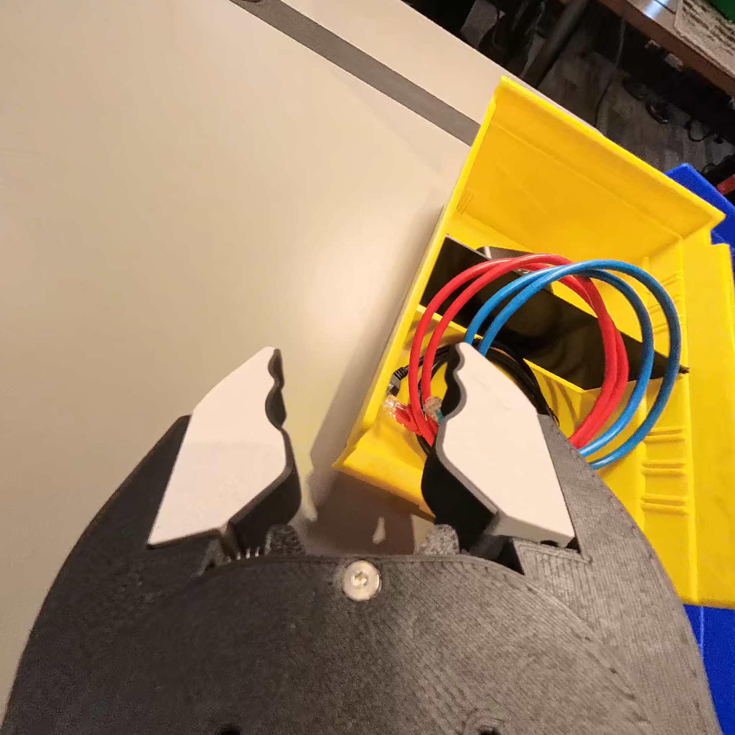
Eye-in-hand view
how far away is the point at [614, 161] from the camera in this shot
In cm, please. 24.4 centimeters
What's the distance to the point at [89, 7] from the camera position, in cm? 27.0 centimeters
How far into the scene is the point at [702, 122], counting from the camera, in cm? 121.6 centimeters
